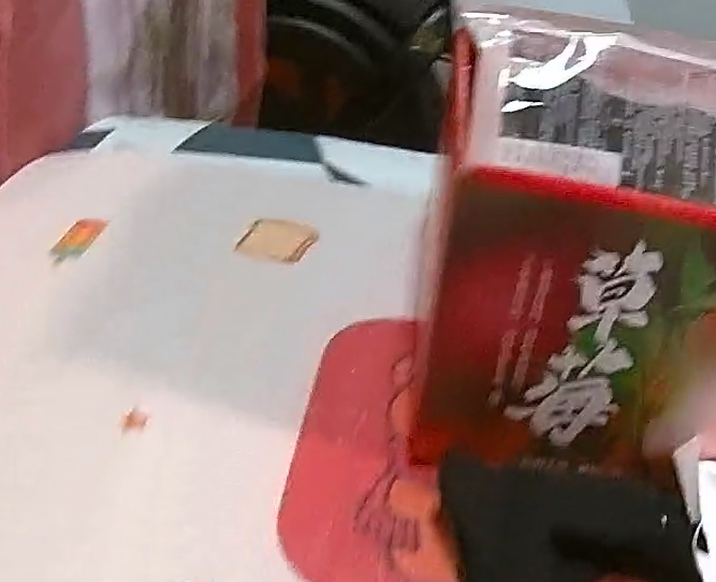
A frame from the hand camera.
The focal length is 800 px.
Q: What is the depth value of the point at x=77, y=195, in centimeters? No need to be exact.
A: 51
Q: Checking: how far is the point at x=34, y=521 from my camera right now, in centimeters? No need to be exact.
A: 28
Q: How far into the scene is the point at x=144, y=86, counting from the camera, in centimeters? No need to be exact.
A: 71
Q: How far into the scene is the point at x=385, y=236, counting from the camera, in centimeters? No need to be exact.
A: 49
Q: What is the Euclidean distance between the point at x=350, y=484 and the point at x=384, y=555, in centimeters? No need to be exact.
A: 4
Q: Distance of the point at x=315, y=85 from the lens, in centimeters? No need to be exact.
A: 108
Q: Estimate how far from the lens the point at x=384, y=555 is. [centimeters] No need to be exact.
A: 29
